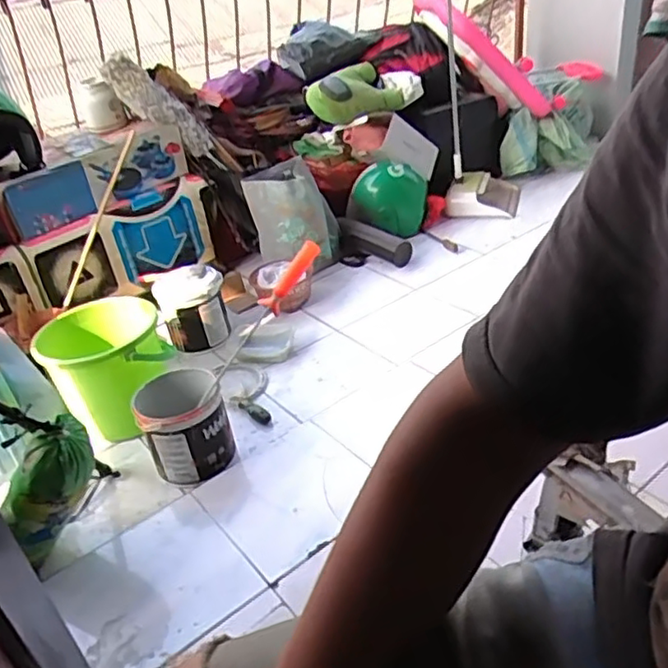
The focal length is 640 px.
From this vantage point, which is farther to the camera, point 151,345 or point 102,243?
point 102,243

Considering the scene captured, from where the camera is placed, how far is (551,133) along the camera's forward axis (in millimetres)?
2370

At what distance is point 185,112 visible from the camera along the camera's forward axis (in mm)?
1817

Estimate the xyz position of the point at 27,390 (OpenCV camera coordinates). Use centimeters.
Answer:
(-71.0, 13.1, 149.2)

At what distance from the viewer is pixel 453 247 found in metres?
1.989

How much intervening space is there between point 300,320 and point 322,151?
0.747m

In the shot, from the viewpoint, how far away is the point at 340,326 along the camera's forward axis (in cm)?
170.3

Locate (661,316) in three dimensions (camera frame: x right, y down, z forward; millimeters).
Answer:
(123, -7, 242)

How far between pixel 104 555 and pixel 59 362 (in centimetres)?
39.8

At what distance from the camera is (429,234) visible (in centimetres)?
204.4

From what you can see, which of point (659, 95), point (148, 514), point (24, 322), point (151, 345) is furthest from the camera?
point (24, 322)

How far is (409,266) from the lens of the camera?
6.313 feet

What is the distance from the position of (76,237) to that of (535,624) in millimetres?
1648

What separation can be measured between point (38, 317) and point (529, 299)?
161.0cm

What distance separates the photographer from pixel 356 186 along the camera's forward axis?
6.779 ft

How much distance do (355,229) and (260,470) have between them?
0.976 m

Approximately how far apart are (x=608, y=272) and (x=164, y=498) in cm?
117.5

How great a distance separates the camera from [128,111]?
1.978 m

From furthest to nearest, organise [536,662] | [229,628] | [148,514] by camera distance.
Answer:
[148,514], [229,628], [536,662]

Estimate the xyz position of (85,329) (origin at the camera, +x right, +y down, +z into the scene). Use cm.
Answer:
(-57.8, -1.1, 149.9)

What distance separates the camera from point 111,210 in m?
1.758

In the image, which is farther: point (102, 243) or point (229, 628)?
point (102, 243)

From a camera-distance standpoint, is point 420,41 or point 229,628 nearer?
point 229,628
